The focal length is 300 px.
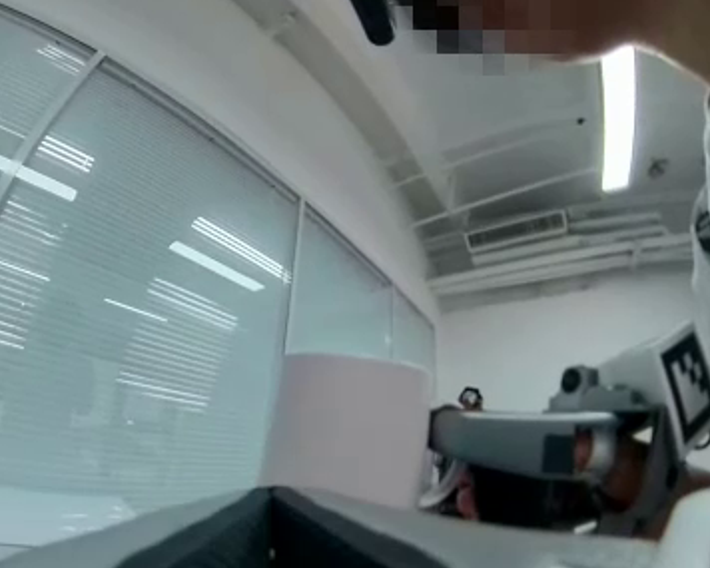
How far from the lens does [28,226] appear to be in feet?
1.758

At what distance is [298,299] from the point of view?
1501 millimetres

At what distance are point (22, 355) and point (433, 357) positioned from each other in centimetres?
338.6

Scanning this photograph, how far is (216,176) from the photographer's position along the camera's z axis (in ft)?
4.057

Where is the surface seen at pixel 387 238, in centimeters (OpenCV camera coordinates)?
(28.7, -39.6, 273.8)

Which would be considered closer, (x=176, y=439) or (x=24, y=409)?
(x=24, y=409)

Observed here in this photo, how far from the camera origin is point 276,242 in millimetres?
1464

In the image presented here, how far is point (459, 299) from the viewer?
3767 millimetres

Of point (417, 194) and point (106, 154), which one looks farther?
point (417, 194)

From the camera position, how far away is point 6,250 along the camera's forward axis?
0.469 metres

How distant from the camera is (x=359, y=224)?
7.545 ft

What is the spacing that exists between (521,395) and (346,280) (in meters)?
2.362

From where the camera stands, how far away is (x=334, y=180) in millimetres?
2117

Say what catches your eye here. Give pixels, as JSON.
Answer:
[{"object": "cup", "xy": [352, 427]}]

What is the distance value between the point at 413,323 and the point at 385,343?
0.725m

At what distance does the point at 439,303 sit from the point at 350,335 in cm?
221.6

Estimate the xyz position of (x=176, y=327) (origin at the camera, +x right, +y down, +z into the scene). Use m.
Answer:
(-0.600, 0.137, 0.893)

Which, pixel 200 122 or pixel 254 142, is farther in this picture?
pixel 254 142
